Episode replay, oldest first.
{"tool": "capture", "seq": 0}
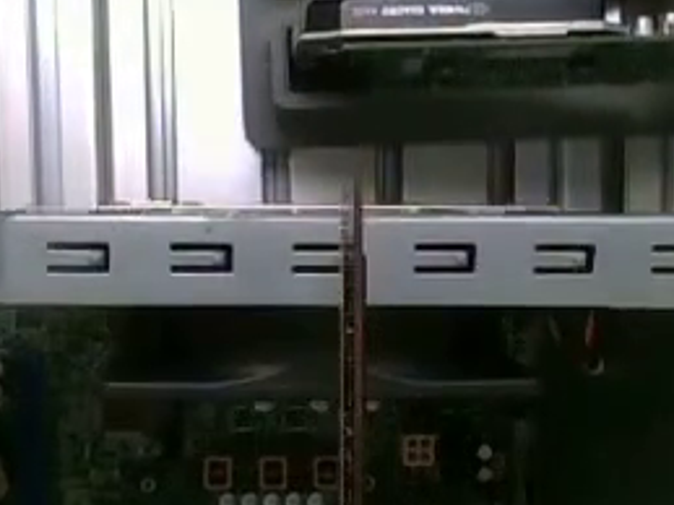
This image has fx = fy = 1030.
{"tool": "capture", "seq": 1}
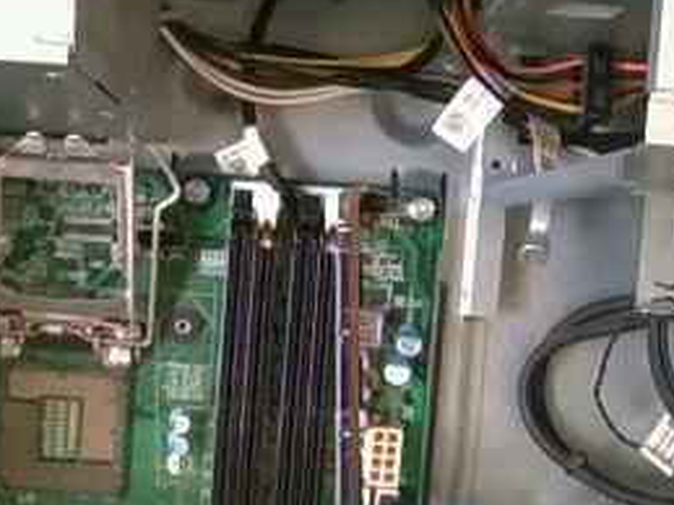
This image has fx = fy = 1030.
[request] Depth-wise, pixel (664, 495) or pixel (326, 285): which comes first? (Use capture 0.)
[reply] pixel (326, 285)
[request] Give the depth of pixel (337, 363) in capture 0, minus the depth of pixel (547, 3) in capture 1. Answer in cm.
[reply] -7.0 centimetres
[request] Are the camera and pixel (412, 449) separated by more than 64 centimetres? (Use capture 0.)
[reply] nope
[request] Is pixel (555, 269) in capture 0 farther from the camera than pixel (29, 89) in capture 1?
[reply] nope
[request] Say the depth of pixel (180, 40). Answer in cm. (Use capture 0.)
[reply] about 34.9 centimetres
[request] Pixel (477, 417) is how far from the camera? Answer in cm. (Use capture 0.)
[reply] about 35.1 centimetres
